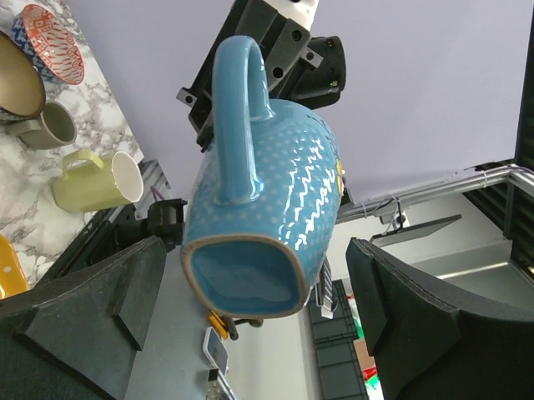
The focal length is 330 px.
**Moving the yellow mug at pixel (104, 182) away from the photo's centre by pushing: which side is the pusher on, right or left?**
Right

**If the image is given a quarter turn counterclockwise, would the yellow mug at pixel (104, 182) end up below or above the blue mug at pixel (264, 204)?**
Below

**A time-of-flight sensor at the camera times light round trips. Which gives the longer round trip: the blue mug at pixel (264, 204) or the yellow mug at pixel (104, 182)?**
The yellow mug

